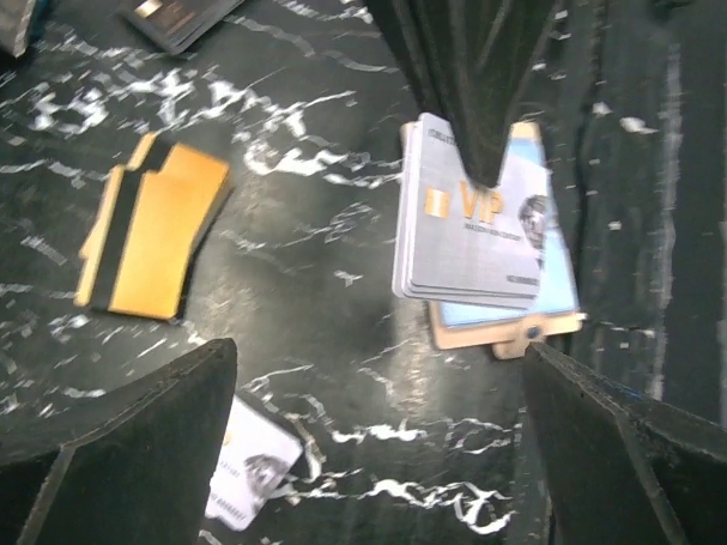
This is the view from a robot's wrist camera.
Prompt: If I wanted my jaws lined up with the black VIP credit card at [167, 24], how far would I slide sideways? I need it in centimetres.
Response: left: 14.0 cm

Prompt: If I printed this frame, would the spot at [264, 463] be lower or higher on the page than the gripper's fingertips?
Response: lower

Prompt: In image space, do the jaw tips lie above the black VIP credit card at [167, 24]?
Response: no

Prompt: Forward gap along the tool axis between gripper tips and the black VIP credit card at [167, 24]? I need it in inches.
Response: 10.6 in

